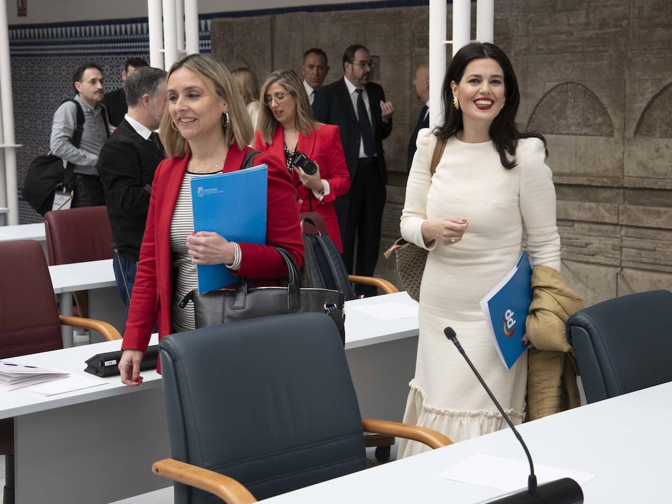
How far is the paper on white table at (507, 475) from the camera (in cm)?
216.4
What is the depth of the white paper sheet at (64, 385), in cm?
297.5
